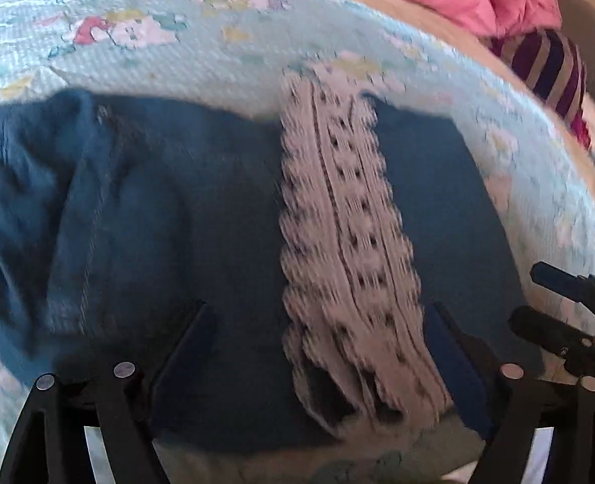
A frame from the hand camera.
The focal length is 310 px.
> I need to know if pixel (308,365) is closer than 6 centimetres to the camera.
Nope
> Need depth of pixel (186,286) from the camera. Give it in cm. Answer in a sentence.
Judging by eye, pixel (186,286) is 12.1 centimetres from the camera.
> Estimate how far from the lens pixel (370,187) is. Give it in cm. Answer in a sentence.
From the lens, pixel (370,187) is about 17.4 centimetres away.
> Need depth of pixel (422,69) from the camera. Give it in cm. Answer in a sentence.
In this image, the depth of pixel (422,69) is roughly 34.4 centimetres.
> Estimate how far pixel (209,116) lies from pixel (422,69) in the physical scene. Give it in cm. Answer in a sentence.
A string stretched from pixel (422,69) to pixel (209,116) would measure 32.1 centimetres.
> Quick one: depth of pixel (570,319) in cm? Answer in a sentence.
The distance between the lens and pixel (570,319) is 21.8 centimetres.
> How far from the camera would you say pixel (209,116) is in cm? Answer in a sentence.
The photo places pixel (209,116) at a depth of 17.0 centimetres.
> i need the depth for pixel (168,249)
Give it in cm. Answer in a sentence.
The camera sees pixel (168,249) at a depth of 12.5 centimetres.
